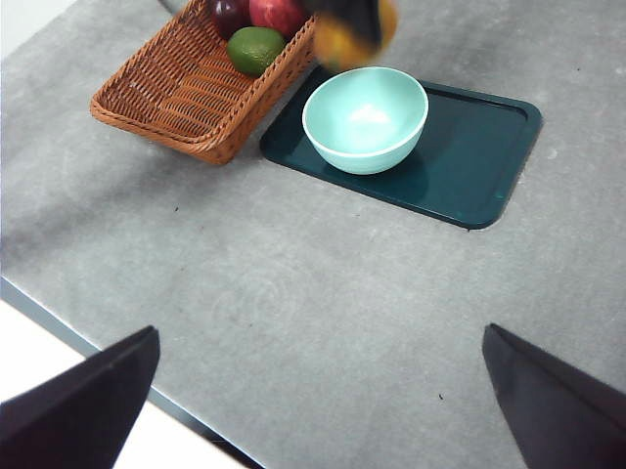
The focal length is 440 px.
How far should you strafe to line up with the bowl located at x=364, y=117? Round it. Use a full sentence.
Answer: Compared with the fingertips, the bowl sits off to the side by 0.05m right.
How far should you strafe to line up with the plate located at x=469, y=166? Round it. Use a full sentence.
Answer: Compared with the fingertips, the plate sits off to the side by 0.15m right.
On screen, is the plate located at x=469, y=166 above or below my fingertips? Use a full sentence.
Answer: The plate located at x=469, y=166 appears above the fingertips in the frame.
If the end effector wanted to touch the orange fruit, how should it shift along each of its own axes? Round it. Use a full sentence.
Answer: In gripper coordinates, the offset from the fingertips to the orange fruit is 0.02m right, 0.09m up and 0.24m forward.
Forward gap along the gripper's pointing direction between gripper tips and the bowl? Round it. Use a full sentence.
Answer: The forward offset of the bowl from the gripper's fingertips along the approach axis is 0.38m.
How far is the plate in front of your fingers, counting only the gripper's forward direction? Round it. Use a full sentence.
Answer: The fingertips would draw even with the plate after a forward move of 0.32m.
